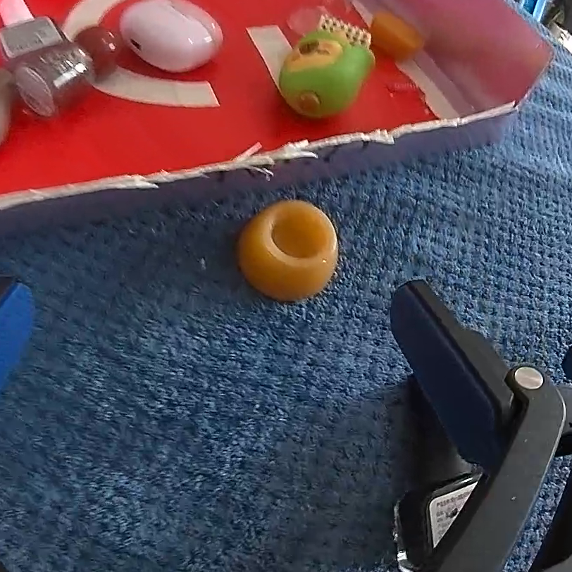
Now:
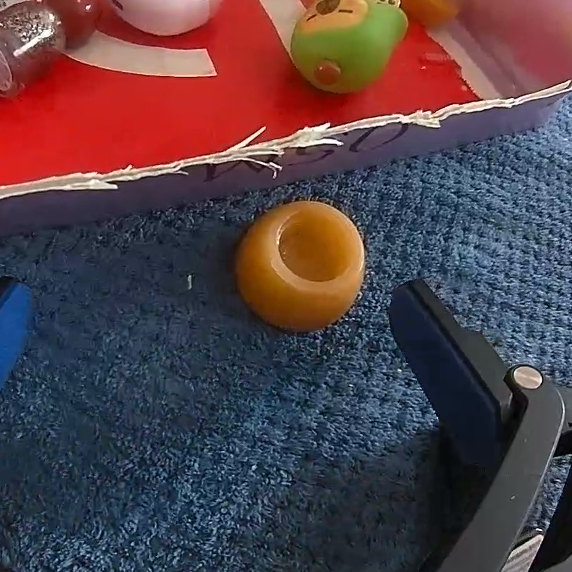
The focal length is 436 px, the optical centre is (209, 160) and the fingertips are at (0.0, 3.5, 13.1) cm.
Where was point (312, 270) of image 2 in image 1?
[297, 253]
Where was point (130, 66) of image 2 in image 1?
[149, 97]
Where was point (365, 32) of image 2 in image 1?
[338, 69]
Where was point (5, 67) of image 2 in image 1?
[48, 95]
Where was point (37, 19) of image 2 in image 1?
[73, 56]
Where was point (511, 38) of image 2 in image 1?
[470, 66]
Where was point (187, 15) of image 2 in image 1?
[194, 55]
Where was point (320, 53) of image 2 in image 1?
[302, 86]
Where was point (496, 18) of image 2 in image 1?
[458, 49]
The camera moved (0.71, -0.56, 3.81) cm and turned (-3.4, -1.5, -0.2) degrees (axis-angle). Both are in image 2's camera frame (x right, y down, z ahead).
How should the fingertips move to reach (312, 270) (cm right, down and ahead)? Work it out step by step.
Same point in image 1: (297, 253)
Lens distortion: small
Corrected for the turn = (297, 253) rotated by (3.4, 1.5, 0.2) degrees = (308, 227)
Shift in y = 227 − 270 = -43 px
Pixels from centre = 227 − 160 = 67 px
Depth = (focal length × move down − pixels from centre × move ahead) ÷ shift = (436 × (-0.56) − 67 × 3.81) ÷ (-43) = (-244.16 − 255.27) ÷ (-43) = -499.43 ÷ (-43) = 11.6 cm
Right of the camera ≈ 2.9 cm
Down from the camera ≈ 3.0 cm
From the fingertips = (right, down, depth) − fingertips = (2.9, 3.0, 11.6) − (0.0, 3.5, 13.1) = (2.9, -0.5, -1.5) cm
Would the fingertips close on that exact spot? maybe
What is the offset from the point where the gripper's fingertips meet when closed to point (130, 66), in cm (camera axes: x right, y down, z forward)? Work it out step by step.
Same point in image 1: (149, 97)
Lens distortion: small
Corrected for the turn = (149, 97) rotated by (3.4, 1.5, 0.2) degrees = (160, 70)
Shift in x = 160 − 130 = 30 px
Pixels from centre = 160 − 209 = -49 px
Depth = (focal length × move right − pixels from centre × move ahead) ÷ shift = (436 × 0.71 − (-49) × 3.81) ÷ 30 = (309.56 − (-186.69)) ÷ 30 = 496.25 ÷ 30 = 16.5 cm
Right of the camera ≈ -3.1 cm
Down from the camera ≈ -3.7 cm
From the fingertips = (right, down, depth) − fingertips = (-3.1, -3.7, 16.5) − (0.0, 3.5, 13.1) = (-3.1, -7.2, 3.4) cm
Would the fingertips close on that exact spot? no
